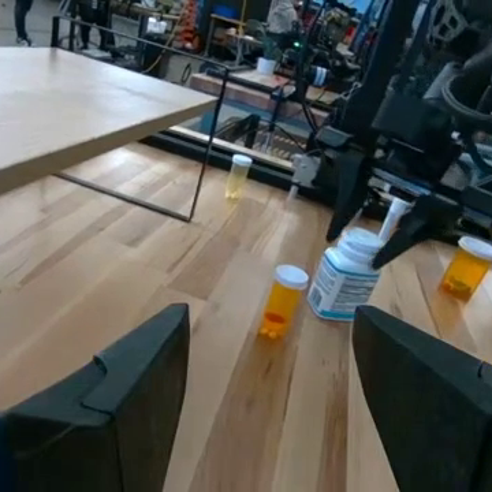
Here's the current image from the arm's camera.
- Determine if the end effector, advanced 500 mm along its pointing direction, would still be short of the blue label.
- no
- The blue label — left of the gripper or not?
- no
